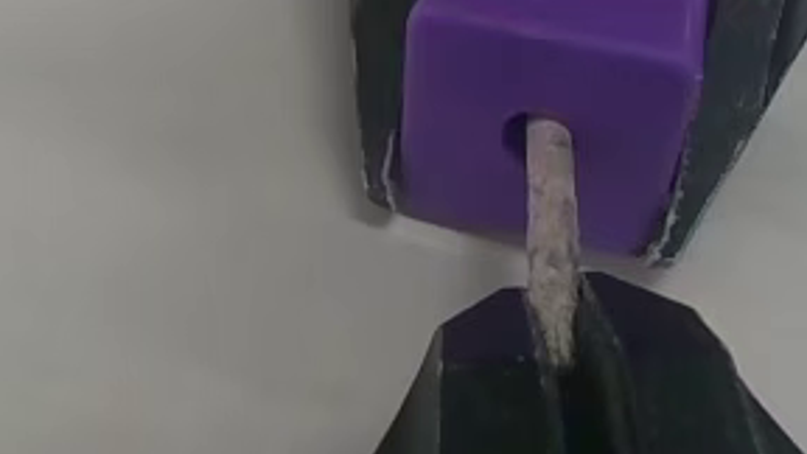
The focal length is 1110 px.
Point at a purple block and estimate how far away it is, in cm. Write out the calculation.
Position in the image: (559, 88)
Edges: (407, 38), (700, 86)
Size in pixels = √((700 - 407)² + (86 - 38)²) = 297 px
True size ≈ 3.0 cm
Distance from the camera = focal length · true size / size in pixels = 1110 · 3.0 / 297 = 11.2 cm
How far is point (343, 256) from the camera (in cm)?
12.7
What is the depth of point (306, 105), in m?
0.140
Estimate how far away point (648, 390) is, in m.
0.070
